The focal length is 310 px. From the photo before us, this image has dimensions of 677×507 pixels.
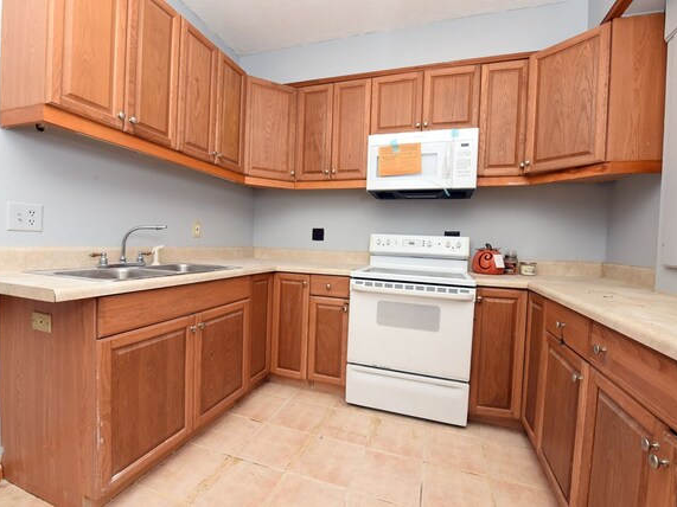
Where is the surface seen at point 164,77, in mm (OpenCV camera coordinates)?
(-874, -885, 1573)

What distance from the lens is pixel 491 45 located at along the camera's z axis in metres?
2.10

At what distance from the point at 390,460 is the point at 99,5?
2335 millimetres

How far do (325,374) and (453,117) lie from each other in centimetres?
188

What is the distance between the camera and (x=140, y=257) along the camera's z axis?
5.70 ft

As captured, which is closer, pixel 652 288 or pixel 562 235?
pixel 652 288

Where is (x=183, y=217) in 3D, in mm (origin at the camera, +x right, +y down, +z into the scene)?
(-1043, -243, 2103)

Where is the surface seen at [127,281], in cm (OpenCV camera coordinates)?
(-76, 10, 114)

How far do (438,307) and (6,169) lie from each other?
204cm

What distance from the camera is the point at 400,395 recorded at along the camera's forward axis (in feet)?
5.91

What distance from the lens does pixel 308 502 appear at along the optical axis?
1217 millimetres

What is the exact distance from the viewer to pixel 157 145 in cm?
158

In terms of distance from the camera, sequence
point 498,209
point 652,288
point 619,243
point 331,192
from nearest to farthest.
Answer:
point 652,288
point 619,243
point 498,209
point 331,192

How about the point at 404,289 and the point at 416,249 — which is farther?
the point at 416,249

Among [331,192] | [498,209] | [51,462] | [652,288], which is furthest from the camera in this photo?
[331,192]

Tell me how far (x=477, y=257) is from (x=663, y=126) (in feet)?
3.52

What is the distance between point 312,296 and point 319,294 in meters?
0.05

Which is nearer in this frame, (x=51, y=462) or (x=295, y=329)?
(x=51, y=462)

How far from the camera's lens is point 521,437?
1.66 m

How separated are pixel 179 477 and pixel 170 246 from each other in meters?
1.27

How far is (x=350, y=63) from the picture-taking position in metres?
2.43

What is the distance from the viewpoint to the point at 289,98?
236cm

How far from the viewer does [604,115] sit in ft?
4.86
